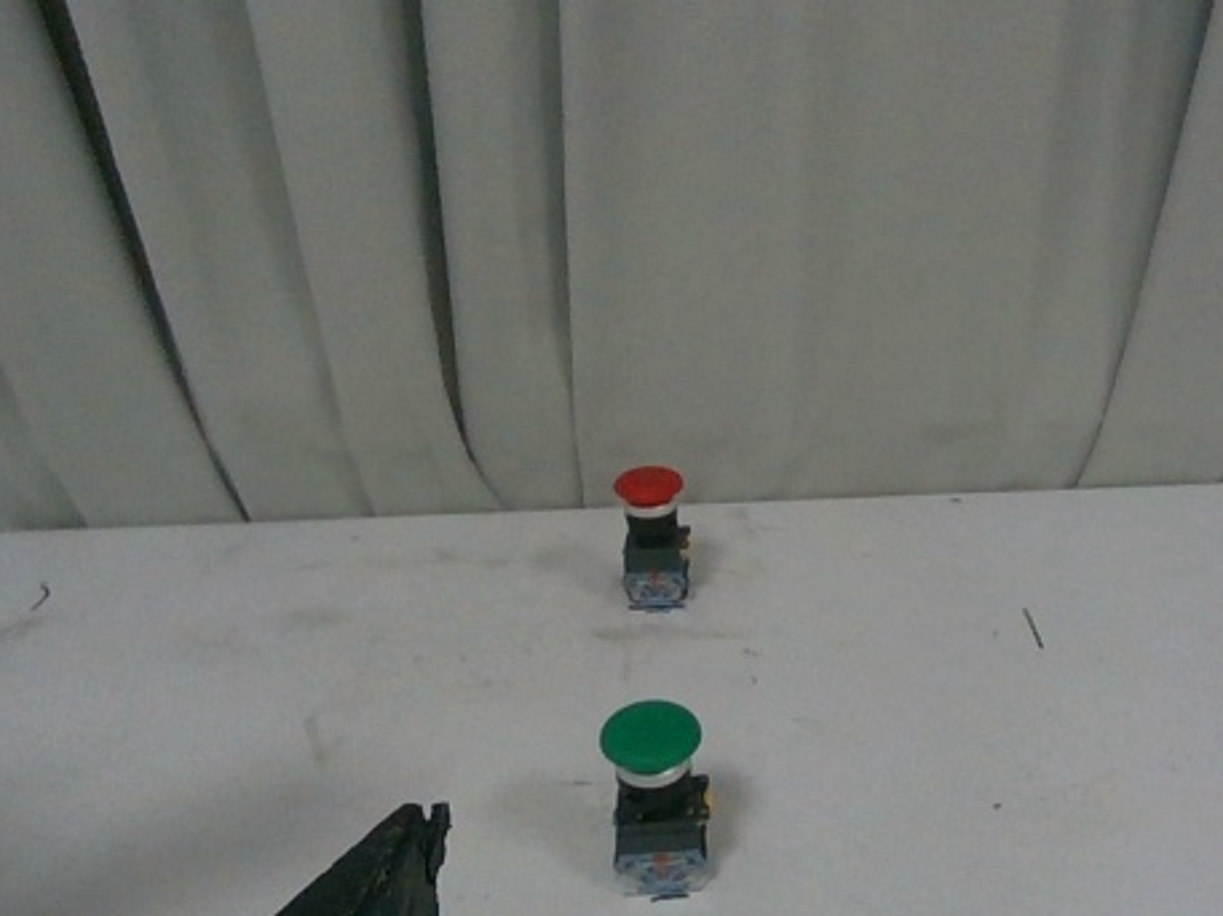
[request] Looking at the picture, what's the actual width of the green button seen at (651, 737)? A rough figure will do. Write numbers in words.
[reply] four centimetres
